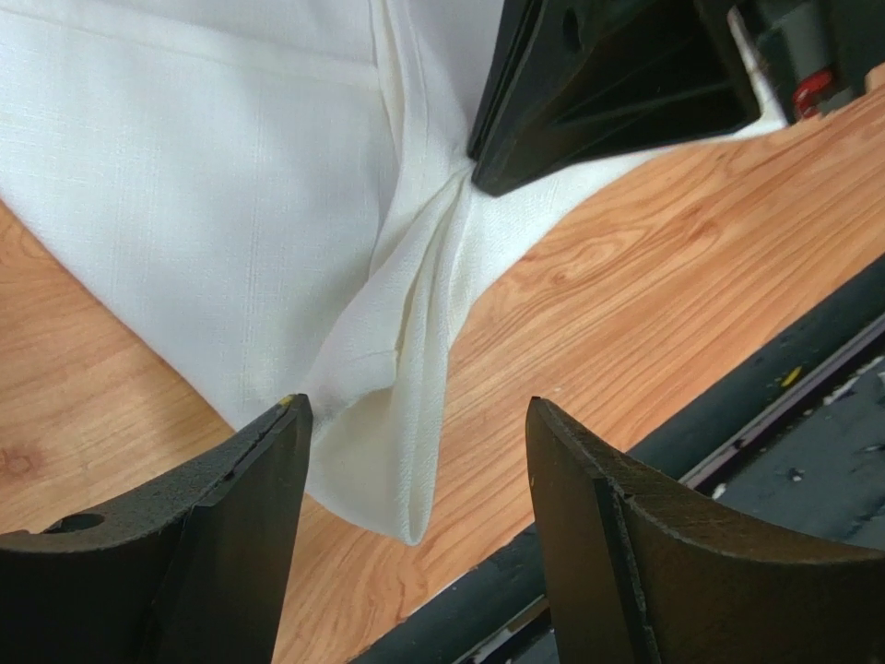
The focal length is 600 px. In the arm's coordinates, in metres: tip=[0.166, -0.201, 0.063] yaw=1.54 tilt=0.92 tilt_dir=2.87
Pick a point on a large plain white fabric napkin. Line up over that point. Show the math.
Large plain white fabric napkin: at (214, 141)
Going straight down, the gripper lands at: (404, 408)
Offset right in the image: about -0.050 m
Offset up in the image: about 0.078 m
Image right, in the arm's axes = (cos(yaw), sin(yaw)) = (cos(1.54), sin(1.54)) = (0.031, 1.000)
Image up, in the arm's axes = (-sin(yaw), cos(yaw)) = (-1.000, 0.031)
Move = offset right * image right + offset up * image up = -0.050 * (0.031, 1.000) + 0.078 * (-1.000, 0.031) = (-0.080, -0.048) m
Target = tip + move = (0.166, -0.201) + (-0.080, -0.048) = (0.086, -0.249) m
Length of the move = sqrt((-0.080)^2 + (-0.048)^2) = 0.093 m
Lined up to begin with (within 0.02 m)? 0.093 >= 0.02, so no
